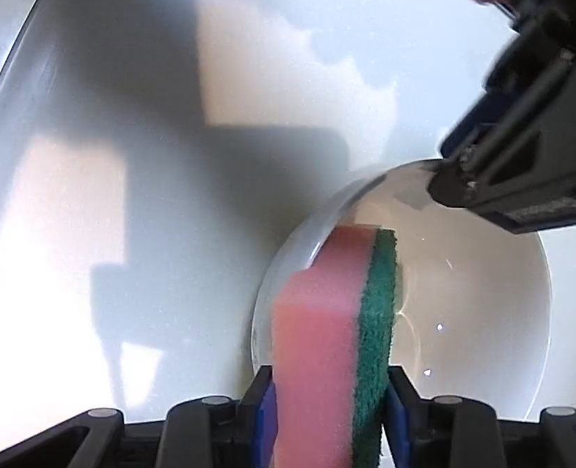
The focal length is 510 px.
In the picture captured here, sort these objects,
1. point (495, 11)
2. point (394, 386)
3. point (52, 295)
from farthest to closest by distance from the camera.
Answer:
point (495, 11)
point (52, 295)
point (394, 386)

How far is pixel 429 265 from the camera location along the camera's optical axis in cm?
27.0

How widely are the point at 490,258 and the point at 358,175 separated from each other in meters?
0.081

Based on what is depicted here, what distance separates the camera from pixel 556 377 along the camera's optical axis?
1.142 ft

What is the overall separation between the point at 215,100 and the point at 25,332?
13.4cm

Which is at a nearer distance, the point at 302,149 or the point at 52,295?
the point at 52,295

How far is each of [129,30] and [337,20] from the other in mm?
109

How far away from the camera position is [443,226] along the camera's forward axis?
0.259 meters

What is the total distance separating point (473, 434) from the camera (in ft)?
0.267

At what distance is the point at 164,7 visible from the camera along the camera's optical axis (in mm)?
224

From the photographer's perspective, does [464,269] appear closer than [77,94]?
No

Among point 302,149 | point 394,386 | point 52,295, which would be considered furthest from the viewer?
point 302,149

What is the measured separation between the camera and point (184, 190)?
232mm

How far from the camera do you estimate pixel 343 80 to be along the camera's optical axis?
264 millimetres

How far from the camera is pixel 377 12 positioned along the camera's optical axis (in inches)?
10.69

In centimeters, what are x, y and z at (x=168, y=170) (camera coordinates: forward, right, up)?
(22.8, -5.4, 2.8)

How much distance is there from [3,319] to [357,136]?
0.193m

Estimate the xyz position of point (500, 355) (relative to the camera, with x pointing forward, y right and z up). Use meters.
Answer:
(0.254, 0.112, -0.064)

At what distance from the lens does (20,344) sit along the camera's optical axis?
202 millimetres

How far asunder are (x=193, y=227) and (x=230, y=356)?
0.207 feet

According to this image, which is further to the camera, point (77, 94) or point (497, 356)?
point (497, 356)

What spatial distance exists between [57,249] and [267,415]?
5.49 inches

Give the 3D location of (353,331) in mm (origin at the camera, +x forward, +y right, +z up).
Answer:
(118, 15, -22)
